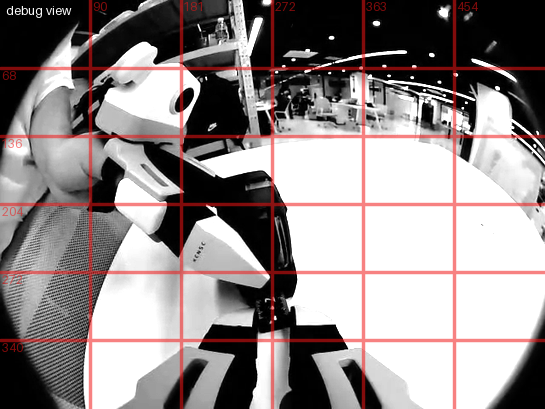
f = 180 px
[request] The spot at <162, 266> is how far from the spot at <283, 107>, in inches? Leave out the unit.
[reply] 224.9
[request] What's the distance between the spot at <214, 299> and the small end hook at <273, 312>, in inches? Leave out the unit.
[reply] 2.6
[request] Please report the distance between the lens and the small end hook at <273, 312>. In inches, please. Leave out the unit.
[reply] 4.5
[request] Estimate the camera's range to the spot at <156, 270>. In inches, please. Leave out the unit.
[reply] 7.1
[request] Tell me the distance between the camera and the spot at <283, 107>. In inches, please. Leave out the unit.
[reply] 188.1
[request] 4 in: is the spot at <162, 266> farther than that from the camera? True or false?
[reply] True
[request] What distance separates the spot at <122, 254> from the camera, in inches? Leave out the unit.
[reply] 8.0
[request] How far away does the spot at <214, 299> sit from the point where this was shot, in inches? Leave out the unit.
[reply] 5.8
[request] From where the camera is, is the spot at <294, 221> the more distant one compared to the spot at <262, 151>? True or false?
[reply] False
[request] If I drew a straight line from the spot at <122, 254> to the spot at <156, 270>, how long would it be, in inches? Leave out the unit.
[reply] 3.9
